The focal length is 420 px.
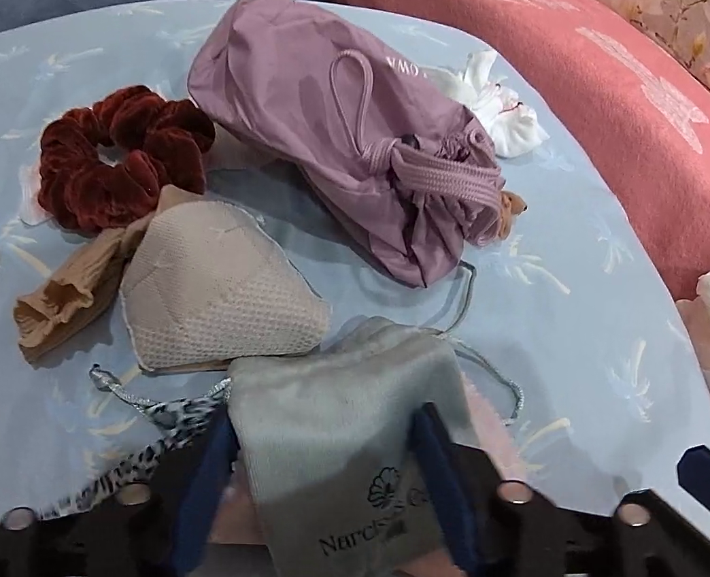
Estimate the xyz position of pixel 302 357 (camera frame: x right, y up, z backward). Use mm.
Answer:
(-17, -23, -137)

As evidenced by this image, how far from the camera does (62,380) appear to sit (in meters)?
0.121

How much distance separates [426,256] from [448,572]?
0.402 ft

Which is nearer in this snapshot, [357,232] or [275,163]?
[357,232]

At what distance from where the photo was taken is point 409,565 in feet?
0.359

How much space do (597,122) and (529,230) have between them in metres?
0.266

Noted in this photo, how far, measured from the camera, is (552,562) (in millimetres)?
55

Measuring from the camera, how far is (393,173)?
146mm

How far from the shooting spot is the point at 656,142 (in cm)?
33.6

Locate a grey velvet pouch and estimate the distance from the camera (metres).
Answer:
[339,426], 0.108 metres

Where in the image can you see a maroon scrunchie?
[114,160]

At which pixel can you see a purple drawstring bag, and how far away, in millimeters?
[339,133], 134 millimeters

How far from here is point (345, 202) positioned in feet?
0.478

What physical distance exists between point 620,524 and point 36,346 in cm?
16.9

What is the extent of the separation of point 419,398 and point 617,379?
137 mm

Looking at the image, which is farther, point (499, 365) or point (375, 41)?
point (499, 365)

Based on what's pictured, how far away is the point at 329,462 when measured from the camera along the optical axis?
0.103 metres

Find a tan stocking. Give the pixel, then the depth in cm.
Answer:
[66, 303], 11.0 cm

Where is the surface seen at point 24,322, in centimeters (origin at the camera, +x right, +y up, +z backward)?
(-11.8, -1.1, -11.5)

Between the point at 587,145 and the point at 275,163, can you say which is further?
the point at 587,145

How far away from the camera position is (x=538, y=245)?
0.220 m
